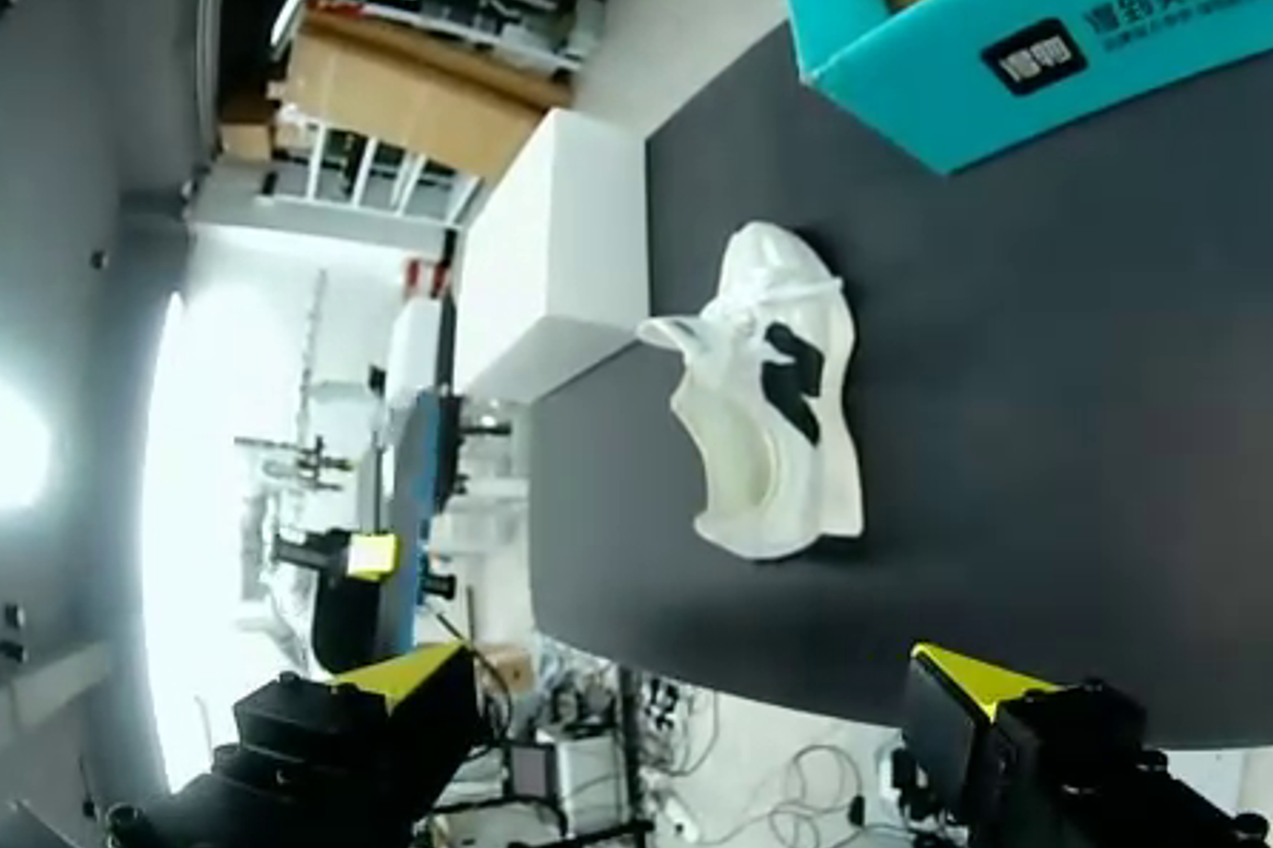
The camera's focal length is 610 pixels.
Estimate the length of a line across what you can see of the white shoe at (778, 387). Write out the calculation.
Actual span ~ 13.8 cm
Opposite edges: (678, 416), (845, 368)
Span in pixels = sqrt((845 - 678)**2 + (416 - 368)**2) = 174 px
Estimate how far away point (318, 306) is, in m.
3.966
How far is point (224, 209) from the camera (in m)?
3.570
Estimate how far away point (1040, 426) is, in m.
0.342
